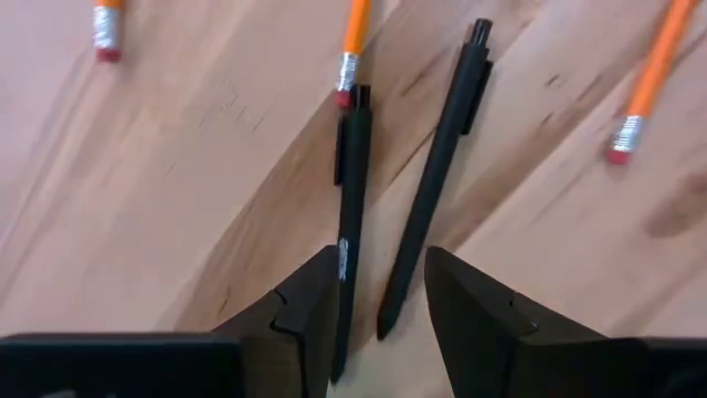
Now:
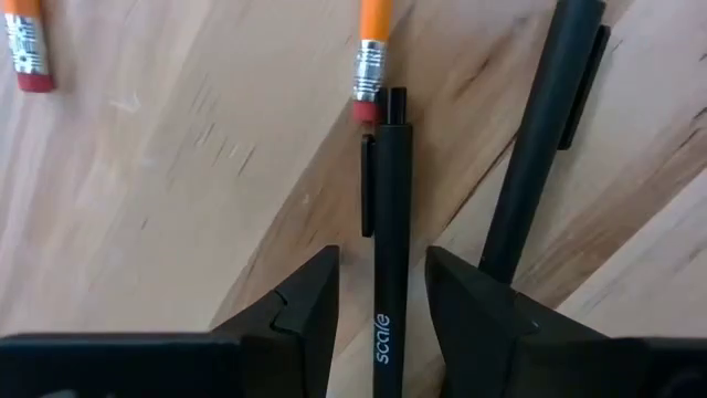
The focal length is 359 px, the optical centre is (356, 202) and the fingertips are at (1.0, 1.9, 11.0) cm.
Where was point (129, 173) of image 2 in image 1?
[165, 128]
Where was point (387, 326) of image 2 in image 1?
[347, 250]
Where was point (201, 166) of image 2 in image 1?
[222, 126]
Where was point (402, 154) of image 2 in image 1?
[365, 128]
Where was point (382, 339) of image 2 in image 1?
[343, 260]
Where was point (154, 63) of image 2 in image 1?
[198, 51]
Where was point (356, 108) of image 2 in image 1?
[336, 97]
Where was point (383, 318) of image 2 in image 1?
[345, 244]
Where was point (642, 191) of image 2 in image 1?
[512, 168]
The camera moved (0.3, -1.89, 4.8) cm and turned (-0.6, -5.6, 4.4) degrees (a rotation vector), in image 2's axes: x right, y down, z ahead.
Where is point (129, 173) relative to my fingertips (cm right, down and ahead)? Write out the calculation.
Match in image 1: (165, 128)
Lens distortion: small
Without the rotation = (165, 128) rotated by (0.6, 5.6, -4.4) degrees = (203, 140)
Parallax in x = 203 - 129 = 74 px
Pixels from centre = 203 - 356 = -153 px
Depth = (focal length * move right - pixels from centre * move ahead) / parallax = (359 * 0.3 - (-153) * 4.8) / 74 = (107.7 - (-734.4)) / 74 = 842.1 / 74 = 11.4 cm
Right of the camera = (x - centre x) * depth / focal length = (129 - 356) * 11.4 / 359 = -7.2 cm
Down from the camera = (y - centre y) * depth / focal length = (173 - 202) * 11.4 / 359 = -0.9 cm
From the fingertips = (right, down, depth) - fingertips = (-7.2, -0.9, 11.4) - (1.0, 1.9, 11.0) = (-8.2, -2.8, 0.4) cm
Between the fingers? no
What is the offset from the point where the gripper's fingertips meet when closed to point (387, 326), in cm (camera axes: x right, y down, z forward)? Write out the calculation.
Match in image 1: (347, 250)
Lens distortion: small
Without the rotation = (347, 250) rotated by (0.6, 5.6, -4.4) degrees = (386, 246)
Parallax in y = 246 - 326 = -80 px
Pixels from centre = 246 - 202 = 44 px
Depth = (focal length * move down - pixels from centre * move ahead) / parallax = (359 * (-1.89) - 44 * 4.8) / (-80) = (-678.51 - 211.2) / (-80) = -889.71 / (-80) = 11.1 cm
Right of the camera = (x - centre x) * depth / focal length = (387 - 356) * 11.1 / 359 = 1.0 cm
Down from the camera = (y - centre y) * depth / focal length = (326 - 202) * 11.1 / 359 = 3.8 cm
From the fingertips = (right, down, depth) - fingertips = (1.0, 3.8, 11.1) - (1.0, 1.9, 11.0) = (0.0, 1.9, 0.1) cm
Between the fingers? no
